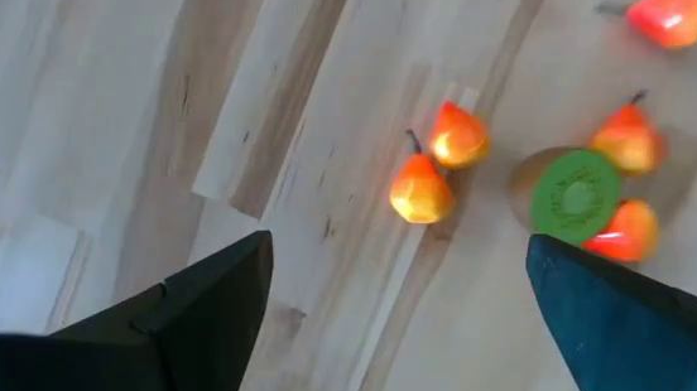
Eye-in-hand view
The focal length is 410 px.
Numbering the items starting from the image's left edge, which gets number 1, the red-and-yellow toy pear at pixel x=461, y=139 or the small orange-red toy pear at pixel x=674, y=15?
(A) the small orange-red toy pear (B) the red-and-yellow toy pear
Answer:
B
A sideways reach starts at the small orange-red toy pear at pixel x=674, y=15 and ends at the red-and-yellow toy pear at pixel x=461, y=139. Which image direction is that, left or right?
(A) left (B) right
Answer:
A
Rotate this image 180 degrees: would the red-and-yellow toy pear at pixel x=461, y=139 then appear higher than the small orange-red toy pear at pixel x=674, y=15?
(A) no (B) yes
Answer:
B
